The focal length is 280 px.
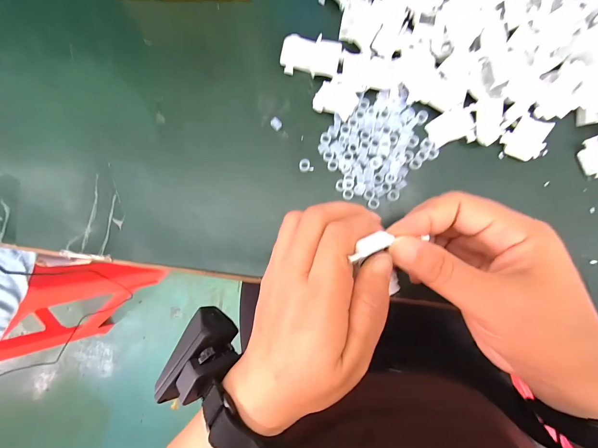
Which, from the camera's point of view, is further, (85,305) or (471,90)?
(85,305)

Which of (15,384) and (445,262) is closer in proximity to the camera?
(445,262)

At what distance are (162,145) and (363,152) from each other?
0.18 m

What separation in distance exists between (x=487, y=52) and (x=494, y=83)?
2.3cm

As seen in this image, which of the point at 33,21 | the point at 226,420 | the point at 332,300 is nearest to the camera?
the point at 332,300

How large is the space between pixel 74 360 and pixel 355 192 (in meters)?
1.34

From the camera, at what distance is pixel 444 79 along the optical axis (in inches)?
8.70

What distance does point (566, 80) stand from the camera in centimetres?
20.6

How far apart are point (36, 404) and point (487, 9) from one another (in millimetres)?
1649

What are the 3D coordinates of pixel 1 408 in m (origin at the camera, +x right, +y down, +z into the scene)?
(-1.109, 0.688, 1.043)

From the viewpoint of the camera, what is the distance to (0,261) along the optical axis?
47.3 centimetres

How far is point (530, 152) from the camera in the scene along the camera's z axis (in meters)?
0.22

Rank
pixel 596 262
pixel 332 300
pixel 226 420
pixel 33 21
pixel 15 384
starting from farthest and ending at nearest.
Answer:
pixel 15 384 → pixel 33 21 → pixel 596 262 → pixel 226 420 → pixel 332 300

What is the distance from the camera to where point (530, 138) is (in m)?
0.22

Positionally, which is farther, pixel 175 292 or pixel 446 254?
pixel 175 292

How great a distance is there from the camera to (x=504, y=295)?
0.441 feet

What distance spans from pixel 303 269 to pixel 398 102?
165mm

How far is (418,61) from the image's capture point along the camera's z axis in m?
0.22

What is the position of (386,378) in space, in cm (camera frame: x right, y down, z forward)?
(9.6, 17.0, 30.7)

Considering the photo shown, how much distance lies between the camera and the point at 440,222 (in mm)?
157

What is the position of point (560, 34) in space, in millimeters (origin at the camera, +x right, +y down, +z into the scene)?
(193, -140, 207)

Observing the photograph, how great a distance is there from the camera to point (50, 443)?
1069mm

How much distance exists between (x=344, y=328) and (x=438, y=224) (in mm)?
78
